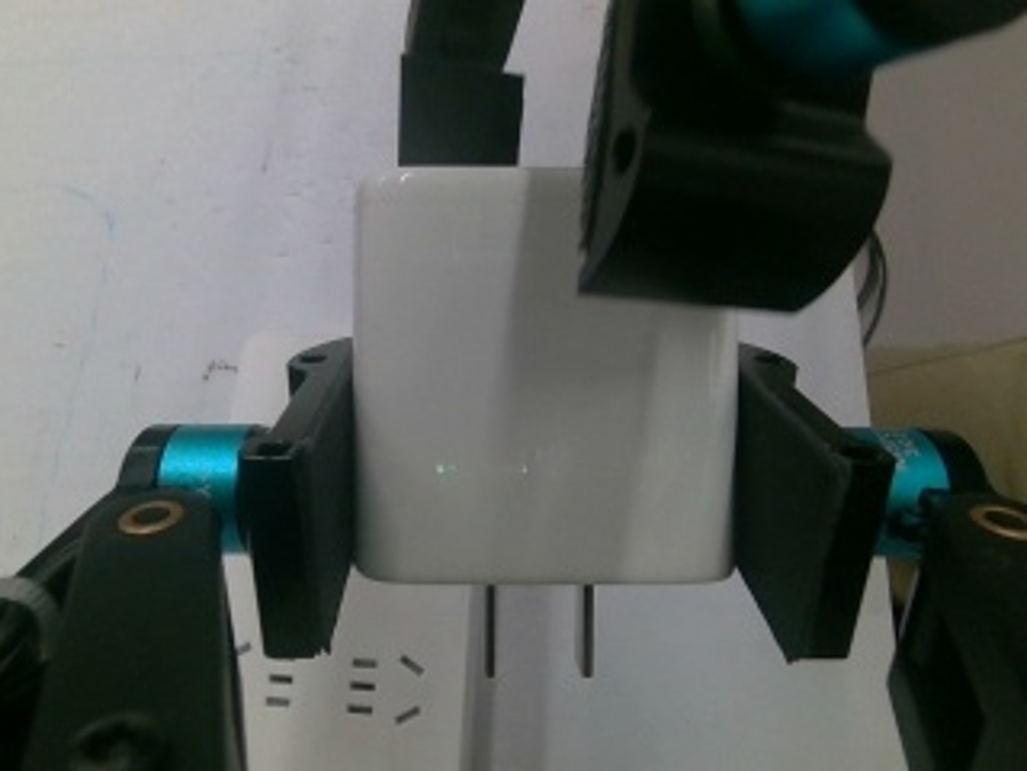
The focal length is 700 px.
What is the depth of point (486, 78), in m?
0.13
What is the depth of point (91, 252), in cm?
29.9
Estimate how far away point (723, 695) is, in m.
0.22
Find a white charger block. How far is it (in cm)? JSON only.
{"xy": [543, 396], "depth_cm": 8.8}
